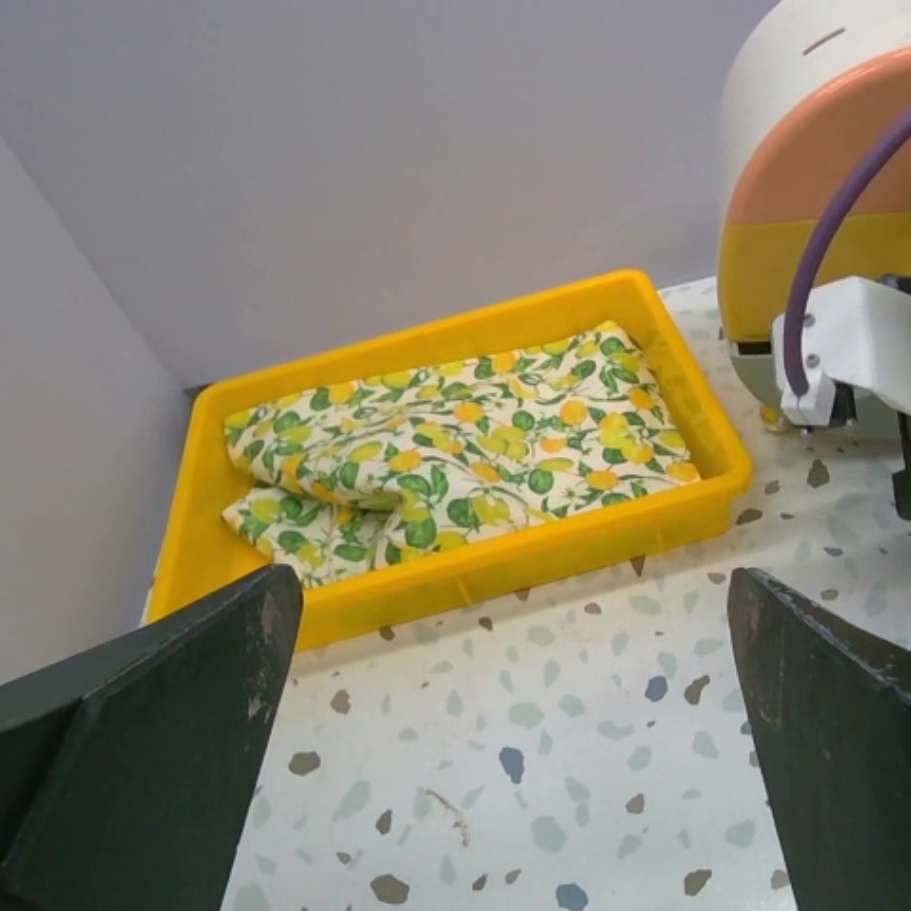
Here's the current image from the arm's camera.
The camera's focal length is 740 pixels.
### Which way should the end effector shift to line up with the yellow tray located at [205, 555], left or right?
Easy: left.

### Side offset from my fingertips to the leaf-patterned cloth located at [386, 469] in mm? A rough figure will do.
My estimate is 97 millimetres left.

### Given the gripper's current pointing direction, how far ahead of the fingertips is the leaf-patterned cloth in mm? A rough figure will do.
The leaf-patterned cloth is 232 millimetres ahead.

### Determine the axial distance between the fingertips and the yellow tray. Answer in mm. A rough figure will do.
About 209 millimetres.

